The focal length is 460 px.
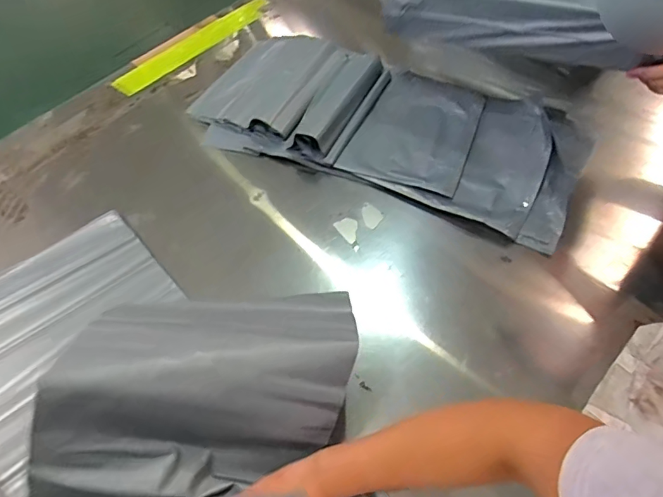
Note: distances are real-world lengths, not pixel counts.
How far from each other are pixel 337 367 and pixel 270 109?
663 mm

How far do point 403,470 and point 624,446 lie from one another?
0.209 meters

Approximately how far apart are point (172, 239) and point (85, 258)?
0.480 feet

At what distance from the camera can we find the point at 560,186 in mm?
897

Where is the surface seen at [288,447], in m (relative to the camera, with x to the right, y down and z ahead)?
(-0.054, 0.248, 0.576)

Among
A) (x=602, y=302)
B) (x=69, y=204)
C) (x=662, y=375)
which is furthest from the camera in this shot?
(x=69, y=204)

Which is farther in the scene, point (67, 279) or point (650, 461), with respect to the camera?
point (67, 279)

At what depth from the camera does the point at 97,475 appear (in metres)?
0.512

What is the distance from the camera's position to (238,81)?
3.578ft

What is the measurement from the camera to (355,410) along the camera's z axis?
2.241 ft

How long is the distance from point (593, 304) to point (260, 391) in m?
0.621

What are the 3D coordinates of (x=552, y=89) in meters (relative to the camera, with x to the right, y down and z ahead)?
(0.633, -0.456, 1.329)

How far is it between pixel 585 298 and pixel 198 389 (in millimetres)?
688

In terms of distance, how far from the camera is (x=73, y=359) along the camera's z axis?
0.485 meters

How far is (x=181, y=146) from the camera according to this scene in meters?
0.981

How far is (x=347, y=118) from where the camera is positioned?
1.014 m

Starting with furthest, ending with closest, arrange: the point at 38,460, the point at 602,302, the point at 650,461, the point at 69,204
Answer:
the point at 69,204 → the point at 602,302 → the point at 38,460 → the point at 650,461

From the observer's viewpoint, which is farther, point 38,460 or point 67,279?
point 67,279

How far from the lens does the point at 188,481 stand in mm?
547

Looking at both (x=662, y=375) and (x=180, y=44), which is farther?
(x=180, y=44)

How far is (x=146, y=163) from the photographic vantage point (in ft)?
3.146

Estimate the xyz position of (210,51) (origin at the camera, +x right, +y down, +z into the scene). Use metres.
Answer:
(-0.310, -0.505, 1.188)

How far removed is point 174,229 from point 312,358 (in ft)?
1.456
